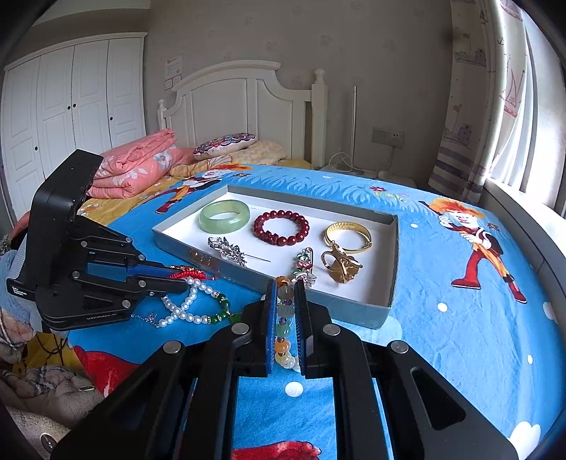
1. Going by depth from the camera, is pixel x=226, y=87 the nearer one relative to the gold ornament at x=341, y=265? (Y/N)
N.
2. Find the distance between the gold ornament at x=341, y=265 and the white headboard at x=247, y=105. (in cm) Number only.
135
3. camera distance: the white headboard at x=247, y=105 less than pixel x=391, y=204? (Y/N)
N.
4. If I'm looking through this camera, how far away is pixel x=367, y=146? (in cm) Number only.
106
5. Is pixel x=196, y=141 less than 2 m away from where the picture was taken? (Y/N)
Y.
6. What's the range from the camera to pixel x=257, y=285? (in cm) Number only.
20
